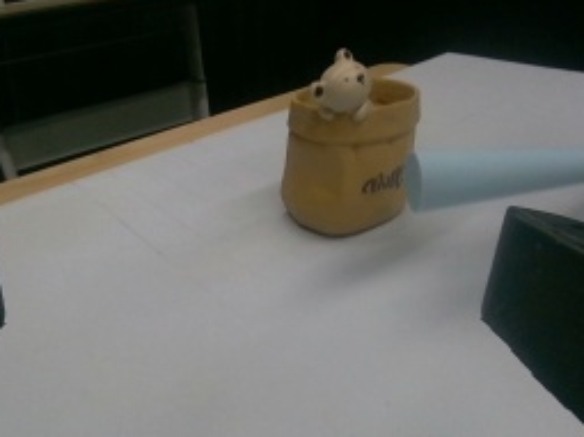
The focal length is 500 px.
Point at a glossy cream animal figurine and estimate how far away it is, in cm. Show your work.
Position in the image: (340, 90)
Opposite edges: (323, 73), (369, 110)
Span in the image = √((369 - 323)² + (110 - 73)²) = 59 px
True span ≈ 3.2 cm
Depth = focal length · true span / span in the image = 500 · 3.2 / 59 = 27.1 cm
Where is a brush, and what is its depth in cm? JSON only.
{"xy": [452, 177], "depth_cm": 22.4}
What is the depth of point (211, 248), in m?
0.311
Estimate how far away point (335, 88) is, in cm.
25.4
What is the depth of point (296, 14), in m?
1.843
